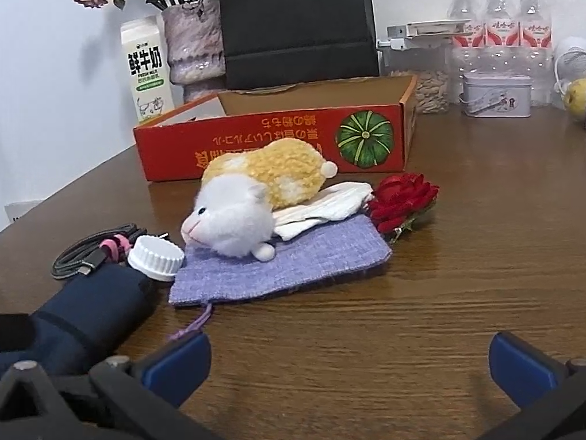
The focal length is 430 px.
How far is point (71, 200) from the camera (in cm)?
49.4
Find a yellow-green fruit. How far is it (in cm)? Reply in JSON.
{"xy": [575, 98], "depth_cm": 55.0}
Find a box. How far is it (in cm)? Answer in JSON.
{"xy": [357, 124], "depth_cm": 41.1}
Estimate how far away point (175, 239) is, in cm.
34.5
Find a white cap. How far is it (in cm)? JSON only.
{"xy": [153, 256], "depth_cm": 26.5}
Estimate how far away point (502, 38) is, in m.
0.64
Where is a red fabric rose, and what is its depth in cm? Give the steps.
Location: (399, 196)
Edges: (370, 218), (425, 179)
Apparent size = √((425 - 370)² + (218 - 179)²) = 67 px
Physical size ≈ 5.0 cm
Depth = focal length · physical size / apparent size = 430 · 5.0 / 67 = 32.1 cm
